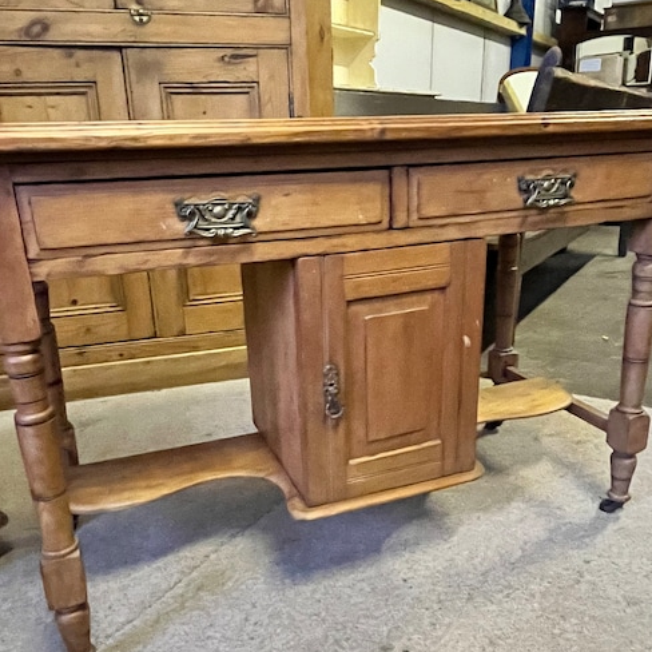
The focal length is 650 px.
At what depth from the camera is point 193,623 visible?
1066 millimetres

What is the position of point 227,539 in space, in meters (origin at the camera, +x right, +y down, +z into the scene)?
(-0.20, 0.42, 1.29)

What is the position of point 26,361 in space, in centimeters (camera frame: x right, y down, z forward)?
(-39, 5, 85)

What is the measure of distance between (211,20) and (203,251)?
116cm

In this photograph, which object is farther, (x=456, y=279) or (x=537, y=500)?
(x=537, y=500)

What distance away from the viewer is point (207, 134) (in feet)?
2.65

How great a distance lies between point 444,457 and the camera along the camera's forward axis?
1.12 m

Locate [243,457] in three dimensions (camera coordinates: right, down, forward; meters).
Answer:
(-0.15, 0.24, 1.18)

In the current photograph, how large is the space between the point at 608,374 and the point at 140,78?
1663 millimetres

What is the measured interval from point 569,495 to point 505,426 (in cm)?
33

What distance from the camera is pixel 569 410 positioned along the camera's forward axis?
1.46 m

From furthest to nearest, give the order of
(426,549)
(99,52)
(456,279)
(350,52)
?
(350,52) → (99,52) → (426,549) → (456,279)

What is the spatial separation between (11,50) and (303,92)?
76 cm

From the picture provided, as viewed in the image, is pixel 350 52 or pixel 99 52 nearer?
pixel 99 52

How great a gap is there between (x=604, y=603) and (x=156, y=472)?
31.2 inches

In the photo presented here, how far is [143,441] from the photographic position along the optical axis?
169 centimetres

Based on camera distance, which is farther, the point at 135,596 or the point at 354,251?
the point at 135,596

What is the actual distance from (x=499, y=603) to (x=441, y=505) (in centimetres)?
30

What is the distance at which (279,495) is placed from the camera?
4.72 feet

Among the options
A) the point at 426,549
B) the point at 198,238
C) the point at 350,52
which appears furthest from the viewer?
the point at 350,52

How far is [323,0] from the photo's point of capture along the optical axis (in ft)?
6.17

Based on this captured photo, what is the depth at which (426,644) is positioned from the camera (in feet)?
3.30

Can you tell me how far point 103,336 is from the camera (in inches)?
76.8
